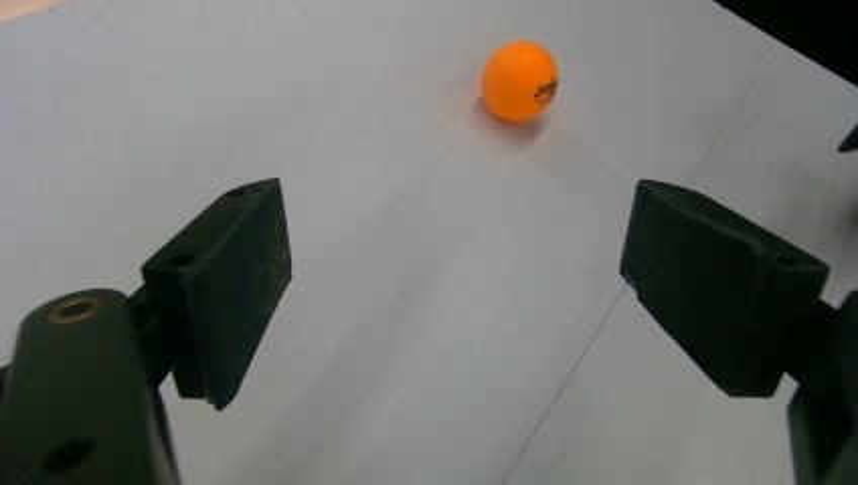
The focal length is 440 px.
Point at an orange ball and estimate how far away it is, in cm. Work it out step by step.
Position in the image: (519, 71)
Edges: (520, 41), (520, 120)
Span in the image = 120 - 41 = 79 px
Physical span ~ 3.8 cm
Depth = focal length * physical span / span in the image = 440 * 3.8 / 79 = 21.2 cm
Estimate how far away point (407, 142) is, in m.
0.224
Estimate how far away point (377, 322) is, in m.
0.176
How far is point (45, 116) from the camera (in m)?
0.187
